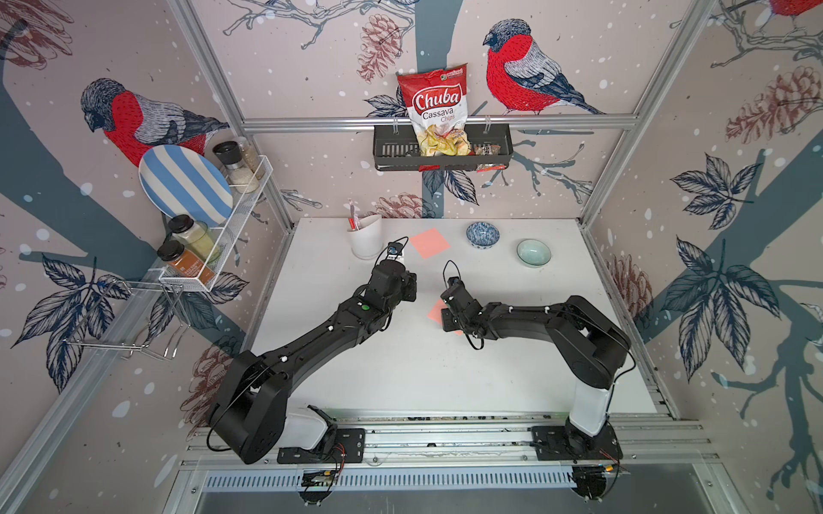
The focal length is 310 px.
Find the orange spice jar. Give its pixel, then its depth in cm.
(189, 264), 63.4 cm
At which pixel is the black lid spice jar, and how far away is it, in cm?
(244, 180), 84.9 cm
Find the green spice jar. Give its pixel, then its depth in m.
(195, 237), 0.656 m
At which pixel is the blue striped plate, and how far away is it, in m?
(199, 191), 0.752 m
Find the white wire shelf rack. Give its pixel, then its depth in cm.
(199, 267), 64.5 cm
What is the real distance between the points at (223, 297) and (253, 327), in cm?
16.5
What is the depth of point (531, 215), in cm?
126.6
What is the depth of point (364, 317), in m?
0.60
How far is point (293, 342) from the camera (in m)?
0.50
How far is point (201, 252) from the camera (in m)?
0.68
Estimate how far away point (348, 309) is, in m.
0.61
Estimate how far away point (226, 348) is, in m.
0.90
